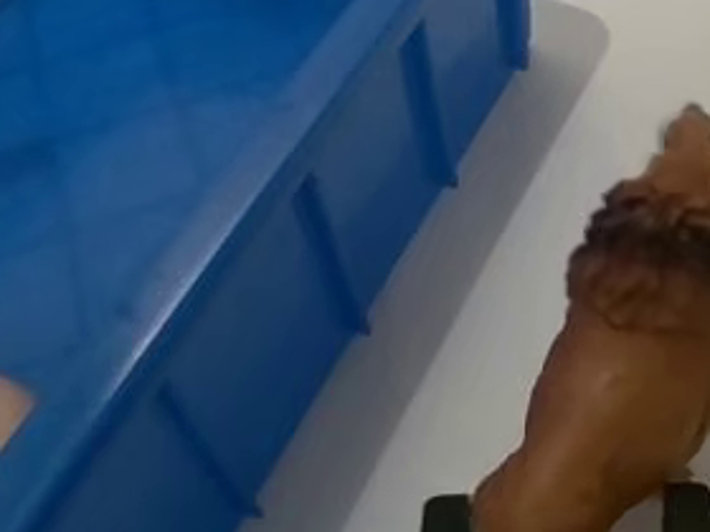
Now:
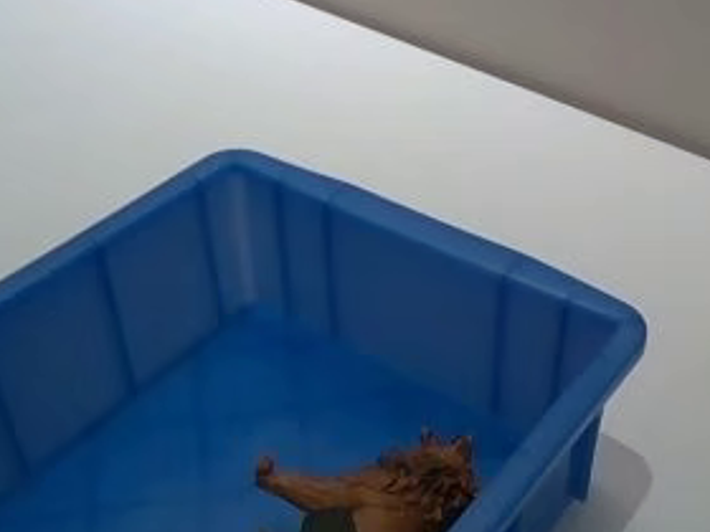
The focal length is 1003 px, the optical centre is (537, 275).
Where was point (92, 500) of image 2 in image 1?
out of view
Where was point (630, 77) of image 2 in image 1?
out of view
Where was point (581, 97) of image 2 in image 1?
out of view
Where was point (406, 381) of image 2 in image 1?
out of view
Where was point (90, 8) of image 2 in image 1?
out of view
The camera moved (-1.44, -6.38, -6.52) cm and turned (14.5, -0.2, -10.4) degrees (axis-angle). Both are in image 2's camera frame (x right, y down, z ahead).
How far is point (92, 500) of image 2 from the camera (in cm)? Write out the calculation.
In image 1: out of view, so can't triangulate
Depth by eye: about 32.7 cm
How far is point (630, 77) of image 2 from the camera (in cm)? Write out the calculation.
In image 1: out of view, so can't triangulate
Depth by eye: about 55.0 cm
